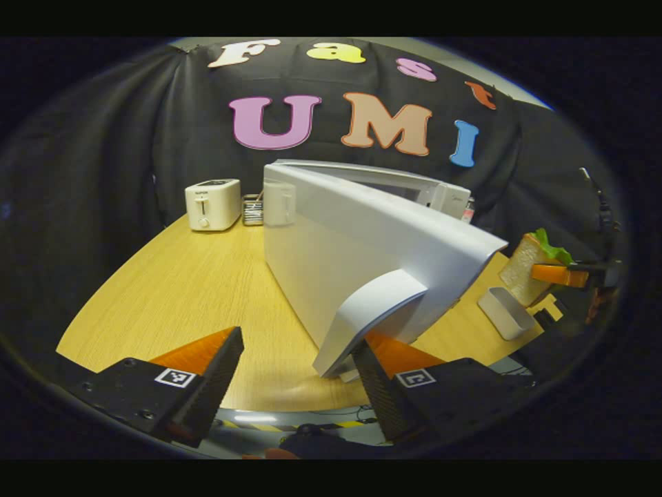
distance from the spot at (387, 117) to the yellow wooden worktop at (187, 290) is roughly eighty-two centimetres
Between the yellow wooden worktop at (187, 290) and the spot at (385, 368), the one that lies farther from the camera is the yellow wooden worktop at (187, 290).
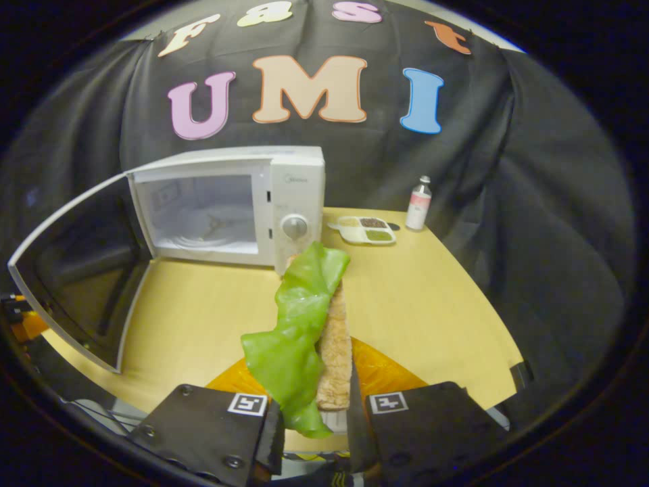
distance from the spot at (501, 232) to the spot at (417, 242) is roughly forty-six centimetres
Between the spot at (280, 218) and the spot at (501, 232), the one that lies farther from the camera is the spot at (501, 232).
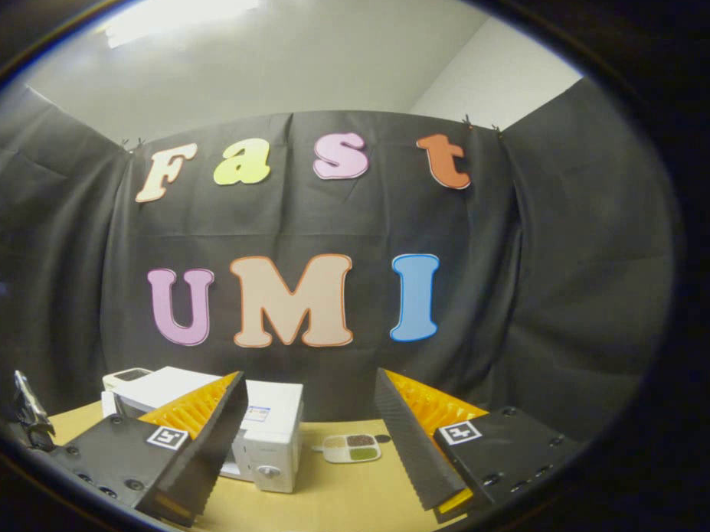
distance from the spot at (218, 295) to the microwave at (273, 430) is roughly fifty-one centimetres
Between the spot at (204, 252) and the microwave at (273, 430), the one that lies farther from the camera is the spot at (204, 252).
